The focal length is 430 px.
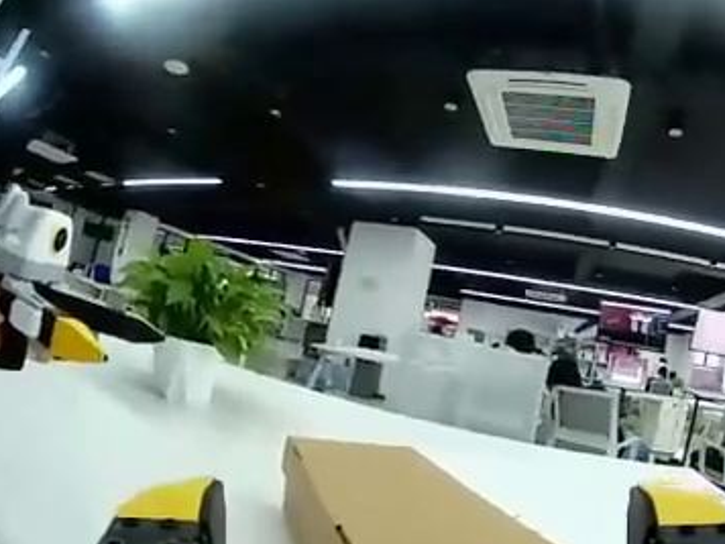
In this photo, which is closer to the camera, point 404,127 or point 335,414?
point 335,414

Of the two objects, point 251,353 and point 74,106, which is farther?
point 74,106

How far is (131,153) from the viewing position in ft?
15.27

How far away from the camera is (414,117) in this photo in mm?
3114

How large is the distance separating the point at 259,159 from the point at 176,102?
119.7cm

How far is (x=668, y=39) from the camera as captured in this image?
1.58 meters

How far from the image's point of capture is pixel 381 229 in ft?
16.99

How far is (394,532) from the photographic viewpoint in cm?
25.0

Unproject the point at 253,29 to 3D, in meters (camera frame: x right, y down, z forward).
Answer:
(-0.752, -1.587, 2.422)

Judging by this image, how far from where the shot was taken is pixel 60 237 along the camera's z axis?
1.058ft

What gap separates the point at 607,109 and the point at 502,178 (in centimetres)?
163.5

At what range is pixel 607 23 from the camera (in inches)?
66.25

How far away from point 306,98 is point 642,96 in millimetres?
2431

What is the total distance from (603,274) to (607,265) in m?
0.17

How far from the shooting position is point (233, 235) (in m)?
5.38

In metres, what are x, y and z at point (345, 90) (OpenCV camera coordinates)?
(-0.152, -1.341, 2.970)

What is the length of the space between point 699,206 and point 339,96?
130.46 inches

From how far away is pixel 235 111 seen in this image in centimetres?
349.0

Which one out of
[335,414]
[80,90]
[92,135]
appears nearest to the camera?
[335,414]

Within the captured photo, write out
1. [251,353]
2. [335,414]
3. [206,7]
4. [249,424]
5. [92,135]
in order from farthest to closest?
[92,135], [206,7], [335,414], [251,353], [249,424]

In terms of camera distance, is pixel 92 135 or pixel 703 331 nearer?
pixel 703 331

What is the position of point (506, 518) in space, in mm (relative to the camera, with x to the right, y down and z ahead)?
(113, 201, 292)

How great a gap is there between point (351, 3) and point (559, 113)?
141.5cm
